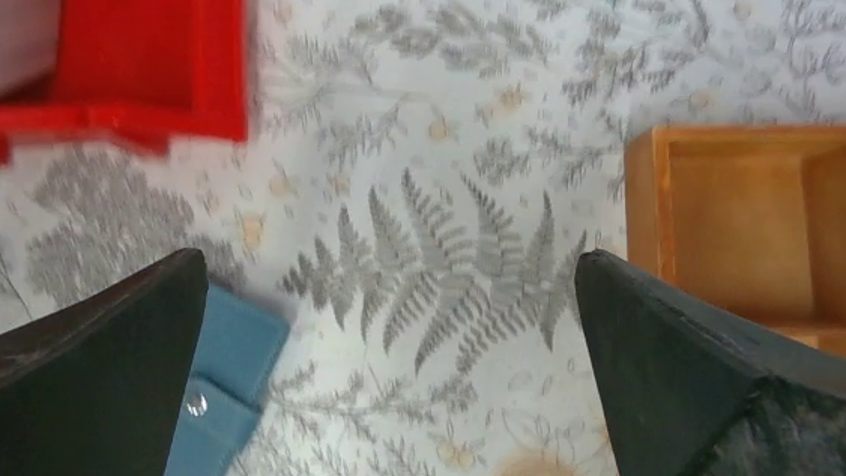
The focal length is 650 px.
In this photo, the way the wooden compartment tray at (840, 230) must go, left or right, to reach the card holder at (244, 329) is left.
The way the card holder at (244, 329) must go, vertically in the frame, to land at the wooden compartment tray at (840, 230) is up.
